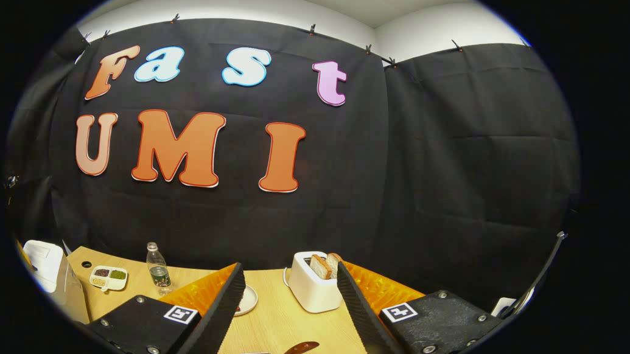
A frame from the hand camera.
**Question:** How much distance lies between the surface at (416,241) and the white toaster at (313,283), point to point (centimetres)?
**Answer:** 55.3

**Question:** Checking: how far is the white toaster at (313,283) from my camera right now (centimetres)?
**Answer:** 45.7

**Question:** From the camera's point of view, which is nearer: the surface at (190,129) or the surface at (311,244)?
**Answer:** surface at (190,129)

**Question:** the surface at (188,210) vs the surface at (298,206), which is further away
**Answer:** surface at (298,206)

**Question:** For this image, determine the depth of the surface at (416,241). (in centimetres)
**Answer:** 75.9

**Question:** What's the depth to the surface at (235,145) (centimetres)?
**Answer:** 68.7

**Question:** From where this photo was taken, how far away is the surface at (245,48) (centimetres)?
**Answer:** 64.7

